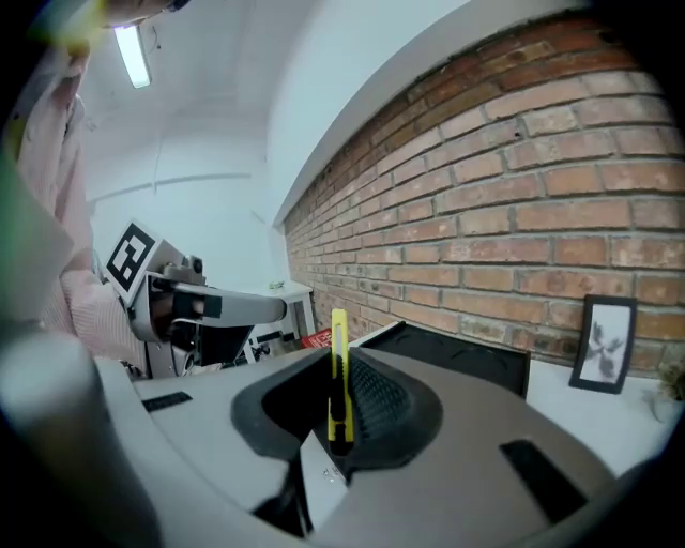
| camera-to-knife at [338, 375] distance | 10.0 cm |
| depth of the box at [460, 352] | 19.8 cm |
| pixel [309, 301]/pixel [428, 140] closer to camera | pixel [428, 140] |
| camera-to-pixel [204, 208] distance | 142.2 cm |
| pixel [462, 221] distance to camera | 29.8 cm |
| distance camera to pixel [241, 258] | 163.3 cm |
| camera-to-pixel [255, 214] distance | 170.3 cm |
| pixel [389, 151] depth value | 42.9 cm |
